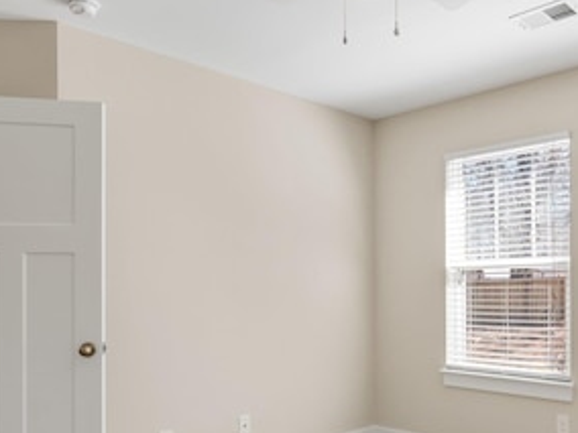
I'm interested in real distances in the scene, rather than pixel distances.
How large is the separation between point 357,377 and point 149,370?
5.59ft

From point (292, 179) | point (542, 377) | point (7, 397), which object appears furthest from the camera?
point (292, 179)

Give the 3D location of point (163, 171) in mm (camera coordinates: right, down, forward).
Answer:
(-681, -237, 3655)

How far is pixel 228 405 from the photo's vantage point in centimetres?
378

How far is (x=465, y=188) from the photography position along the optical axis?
13.6 ft

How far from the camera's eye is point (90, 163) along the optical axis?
3.13 m

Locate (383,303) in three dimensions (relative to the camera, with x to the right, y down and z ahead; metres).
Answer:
(0.76, 0.69, 4.62)

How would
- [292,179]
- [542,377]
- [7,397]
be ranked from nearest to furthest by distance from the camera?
[7,397], [542,377], [292,179]

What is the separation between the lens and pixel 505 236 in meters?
3.84

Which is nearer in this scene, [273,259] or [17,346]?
[17,346]

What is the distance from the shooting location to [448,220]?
4214 millimetres

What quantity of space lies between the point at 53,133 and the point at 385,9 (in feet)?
5.51

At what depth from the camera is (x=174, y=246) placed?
3.66 m

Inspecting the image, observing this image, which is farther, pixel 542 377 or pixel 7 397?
pixel 542 377

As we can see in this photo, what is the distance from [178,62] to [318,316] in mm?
1892

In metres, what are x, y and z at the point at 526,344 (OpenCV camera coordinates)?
(1.56, 0.84, 3.66)

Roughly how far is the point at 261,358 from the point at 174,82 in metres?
1.78

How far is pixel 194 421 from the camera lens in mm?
3612

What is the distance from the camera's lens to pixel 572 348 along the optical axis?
3.37 m

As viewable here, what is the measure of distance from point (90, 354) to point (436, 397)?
237 centimetres

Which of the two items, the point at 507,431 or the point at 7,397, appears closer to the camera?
the point at 7,397

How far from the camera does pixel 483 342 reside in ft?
12.9

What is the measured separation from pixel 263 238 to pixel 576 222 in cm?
201
